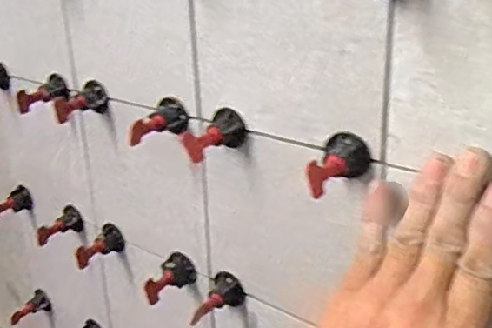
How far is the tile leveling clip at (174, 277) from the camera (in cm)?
51.0
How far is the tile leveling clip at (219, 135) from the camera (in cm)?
41.2
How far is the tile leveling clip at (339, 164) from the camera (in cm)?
35.6
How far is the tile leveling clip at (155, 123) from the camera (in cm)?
44.9
